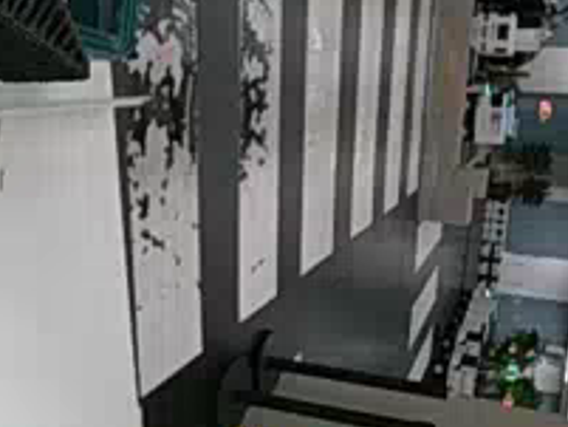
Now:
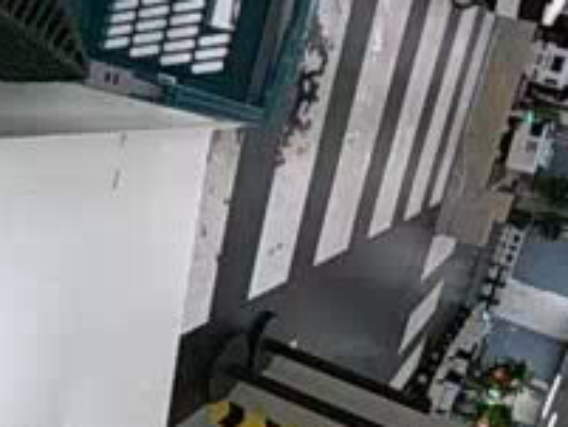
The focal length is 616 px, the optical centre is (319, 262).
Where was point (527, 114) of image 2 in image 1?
[484, 87]
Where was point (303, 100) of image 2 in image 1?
[253, 109]
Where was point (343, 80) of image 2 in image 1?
[289, 83]
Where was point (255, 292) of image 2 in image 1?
[246, 312]
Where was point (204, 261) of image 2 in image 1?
[184, 289]
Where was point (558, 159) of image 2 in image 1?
[524, 125]
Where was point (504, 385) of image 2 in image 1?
[520, 359]
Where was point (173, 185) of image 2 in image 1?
[80, 181]
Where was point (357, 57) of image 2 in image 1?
[299, 59]
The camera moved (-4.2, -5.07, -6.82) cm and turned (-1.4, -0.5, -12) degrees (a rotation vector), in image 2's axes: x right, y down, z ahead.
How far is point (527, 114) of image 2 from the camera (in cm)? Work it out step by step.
Match in image 1: (484, 87)
Lens distortion: small
With the camera's turn undone = (484, 87) rotated by (1.4, 0.5, 12) degrees = (526, 109)
Shift in y = 109 - 114 = -5 px, too small to triangulate
Estimated depth ≈ 864.0 cm
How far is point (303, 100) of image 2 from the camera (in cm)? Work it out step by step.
Match in image 1: (253, 109)
Lens distortion: small
With the camera's turn undone = (253, 109) rotated by (1.4, 0.5, 12) degrees = (293, 83)
Shift in y = 83 - 100 = -17 px
Pixels from centre = 83 - 262 = -179 px
Depth = (focal length * move down - pixels from centre * move ahead) / shift = (616 * (-5.07) - (-179) * (-6.82)) / (-17) = (-3123.12 - 1220.78) / (-17) = -4343.9 / (-17) = 255.5 cm
